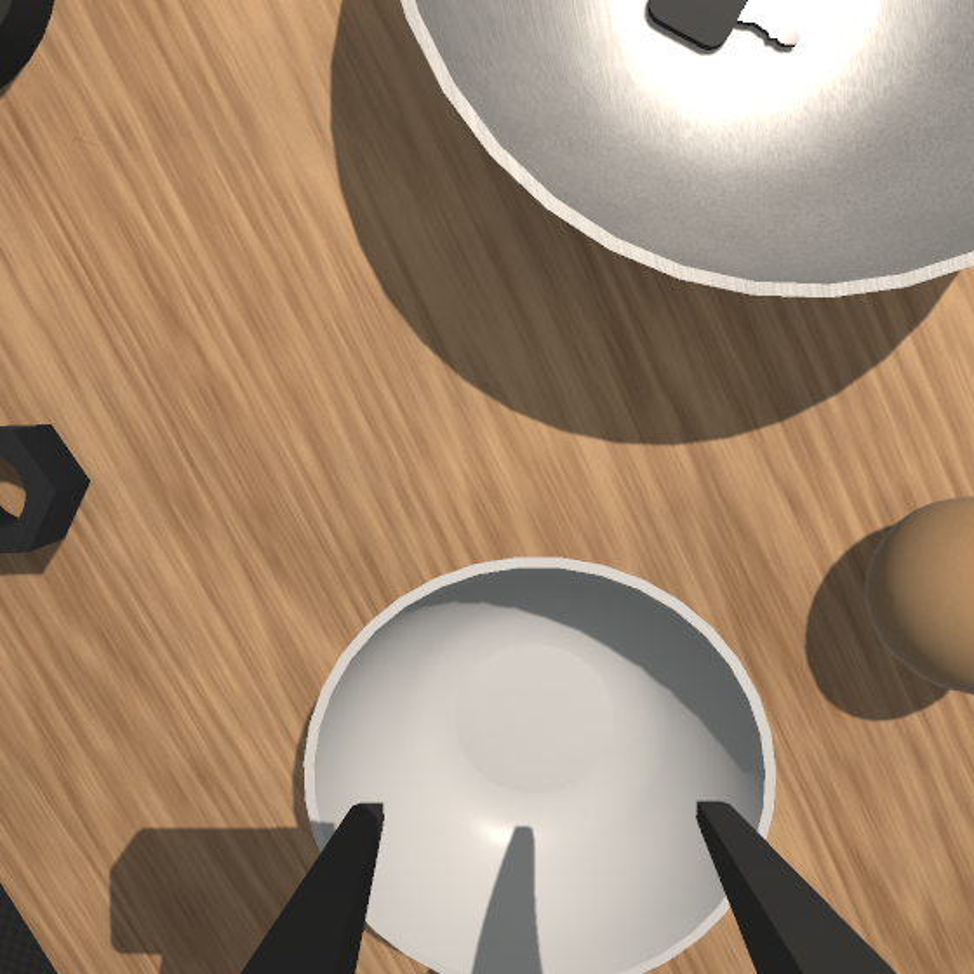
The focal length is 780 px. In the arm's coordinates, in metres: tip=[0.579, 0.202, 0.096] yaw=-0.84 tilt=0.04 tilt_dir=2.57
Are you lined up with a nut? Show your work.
Nut: at (44, 487)
Going straight down, the gripper lands at: (530, 625)
Error right in the image: about -0.150 m
Error up in the image: about 0.048 m
Image right, in the arm's axes = (cos(yaw), sin(yaw)) = (cos(-0.84), sin(-0.84)) = (0.667, -0.745)
Image up, in the arm's axes = (-sin(yaw), cos(yaw)) = (0.745, 0.667)
Move = error right * image right + error up * image up = -0.150 * (0.667, -0.745) + 0.048 * (0.745, 0.667) = (-0.064, 0.144) m
Goal = tip + move = (0.579, 0.202) + (-0.064, 0.144) = (0.515, 0.346) m
Distance to move = sqrt((-0.064)^2 + 0.144^2) = 0.158 m
Lined up (within 0.02 m)? 0.158 >= 0.02, so no
